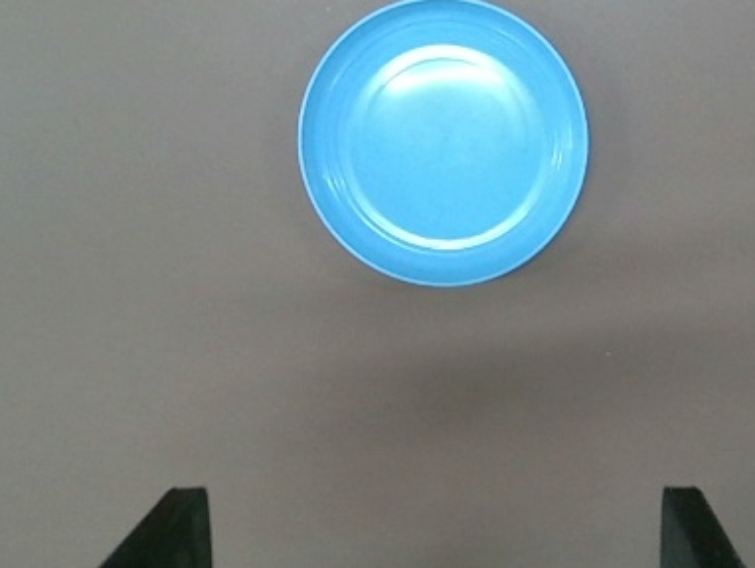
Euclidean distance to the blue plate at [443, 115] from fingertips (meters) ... 0.39
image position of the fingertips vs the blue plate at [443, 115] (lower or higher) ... lower
